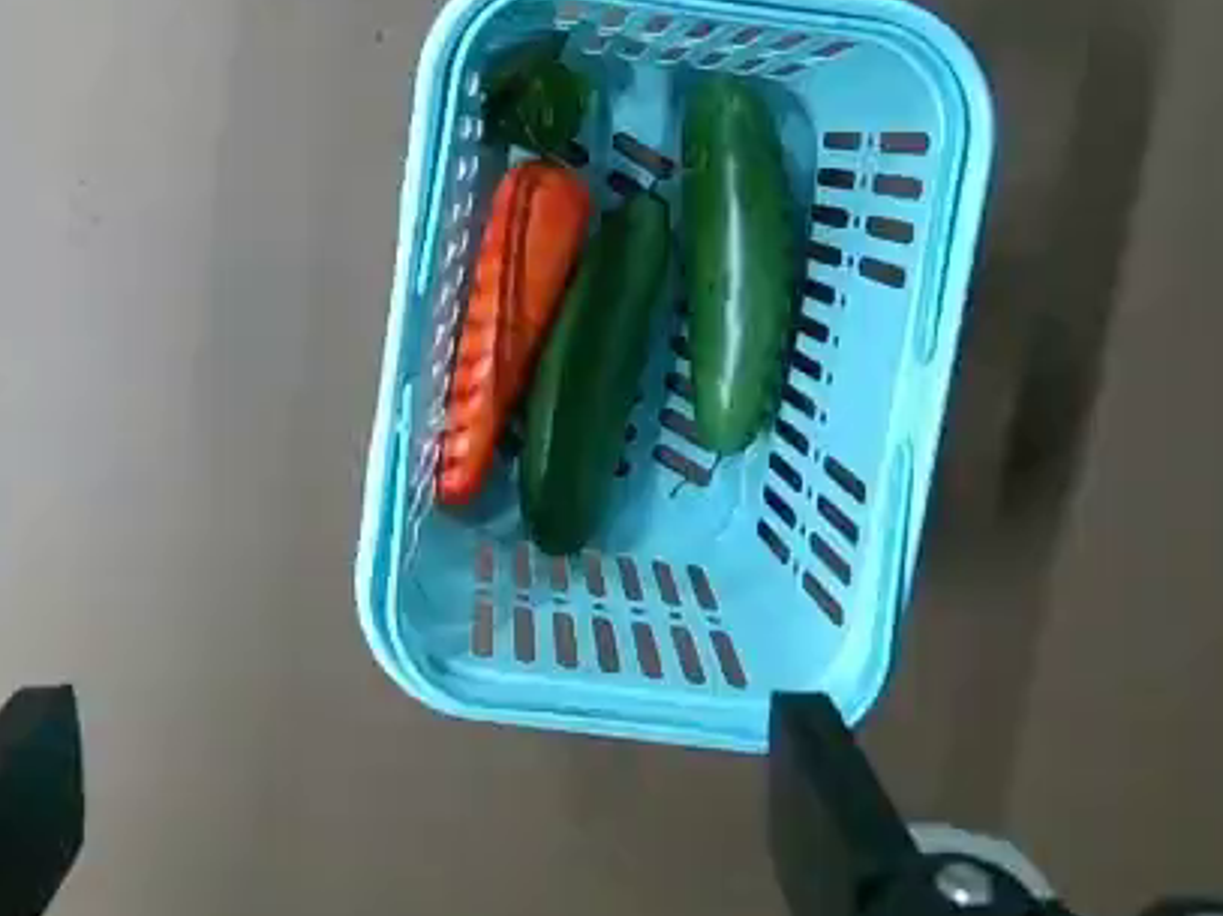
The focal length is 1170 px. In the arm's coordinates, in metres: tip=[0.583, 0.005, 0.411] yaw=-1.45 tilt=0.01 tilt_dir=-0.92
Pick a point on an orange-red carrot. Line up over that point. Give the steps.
Orange-red carrot: pixel (503, 316)
Where the gripper would land: (475, 322)
Gap right in the picture ≈ 0.012 m
Gap up in the picture ≈ 0.003 m
Picture right, in the arm's axes = (cos(yaw), sin(yaw)) = (cos(-1.45), sin(-1.45)) = (0.121, -0.993)
Picture up, in the arm's axes = (-sin(yaw), cos(yaw)) = (0.993, 0.121)
Move = gap right × picture right + gap up × picture up = 0.012 × (0.121, -0.993) + 0.003 × (0.993, 0.121) = (0.004, -0.012) m
New position = tip + move = (0.583, 0.005) + (0.004, -0.012) = (0.587, -0.007) m
Distance to move = √(0.004² + (-0.012)²) = 0.013 m
Lined up before the move (within 0.02 m)? 0.013 < 0.02, so yes
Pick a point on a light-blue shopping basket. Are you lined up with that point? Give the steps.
Light-blue shopping basket: pixel (611, 632)
Where the gripper would land: (475, 322)
Gap right in the picture ≈ 0.057 m
Gap up in the picture ≈ -0.124 m
Picture right, in the arm's axes = (cos(yaw), sin(yaw)) = (cos(-1.45), sin(-1.45)) = (0.121, -0.993)
Picture up, in the arm's axes = (-sin(yaw), cos(yaw)) = (0.993, 0.121)
Move = gap right × picture right + gap up × picture up = 0.057 × (0.121, -0.993) + (-0.124) × (0.993, 0.121) = (-0.116, -0.072) m
New position = tip + move = (0.583, 0.005) + (-0.116, -0.072) = (0.467, -0.067) m
Distance to move = √((-0.116)² + (-0.072)²) = 0.137 m
Lined up (within 0.02 m)? 0.137 ≥ 0.02, so no
